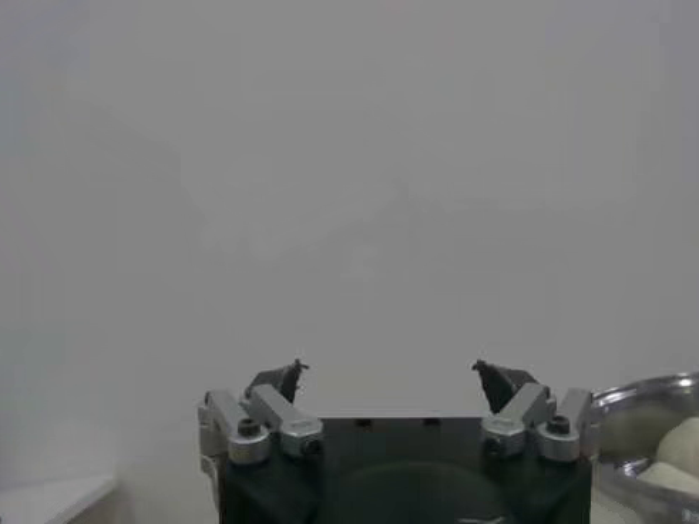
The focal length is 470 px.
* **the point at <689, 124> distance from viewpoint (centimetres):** 61.9
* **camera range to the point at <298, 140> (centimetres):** 66.7
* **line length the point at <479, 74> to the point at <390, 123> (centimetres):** 13.7
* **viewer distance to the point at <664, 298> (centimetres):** 62.3
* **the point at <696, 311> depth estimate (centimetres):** 62.0
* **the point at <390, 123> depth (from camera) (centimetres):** 65.5
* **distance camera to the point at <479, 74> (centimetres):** 64.3
